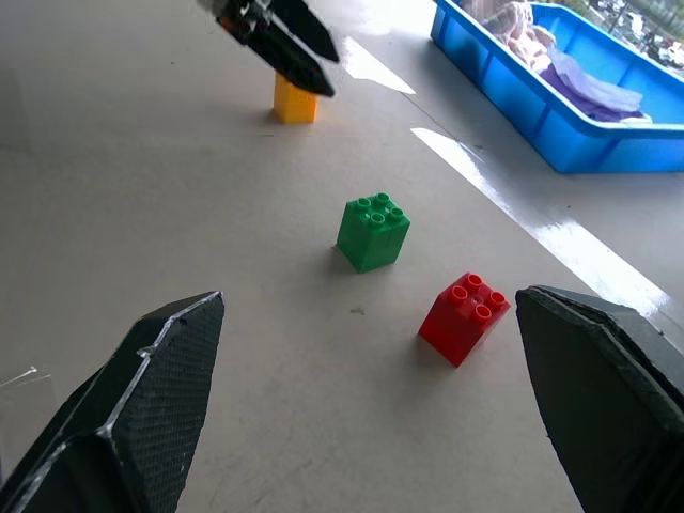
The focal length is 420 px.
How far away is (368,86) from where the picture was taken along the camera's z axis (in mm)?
445

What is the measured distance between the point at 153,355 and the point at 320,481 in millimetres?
139

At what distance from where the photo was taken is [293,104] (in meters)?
0.354

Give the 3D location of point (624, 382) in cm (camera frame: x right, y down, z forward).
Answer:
(4.4, 1.9, 6.3)

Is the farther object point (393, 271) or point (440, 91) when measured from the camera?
point (440, 91)

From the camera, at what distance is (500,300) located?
21.9 centimetres

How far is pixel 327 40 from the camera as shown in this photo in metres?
0.326

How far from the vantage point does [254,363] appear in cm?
21.0

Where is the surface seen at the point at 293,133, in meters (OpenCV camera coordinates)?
(-0.037, -0.106, 0.356)

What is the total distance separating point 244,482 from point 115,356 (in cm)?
13.1

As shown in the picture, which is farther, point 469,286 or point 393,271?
point 393,271

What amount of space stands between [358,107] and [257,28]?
153 mm

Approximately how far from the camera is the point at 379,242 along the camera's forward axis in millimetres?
250

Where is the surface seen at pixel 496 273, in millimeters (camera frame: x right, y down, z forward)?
(108, 10, 284)

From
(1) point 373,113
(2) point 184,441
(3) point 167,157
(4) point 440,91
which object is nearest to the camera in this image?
(2) point 184,441

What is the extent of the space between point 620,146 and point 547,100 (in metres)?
0.077

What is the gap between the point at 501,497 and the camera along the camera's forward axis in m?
0.185

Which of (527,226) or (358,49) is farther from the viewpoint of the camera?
(358,49)

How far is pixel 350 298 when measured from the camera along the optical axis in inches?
9.81

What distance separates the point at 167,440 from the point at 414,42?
59.8 centimetres

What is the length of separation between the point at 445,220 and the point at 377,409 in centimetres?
16.1

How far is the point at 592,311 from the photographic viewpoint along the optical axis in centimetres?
7.6

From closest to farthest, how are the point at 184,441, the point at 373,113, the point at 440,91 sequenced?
the point at 184,441 → the point at 373,113 → the point at 440,91
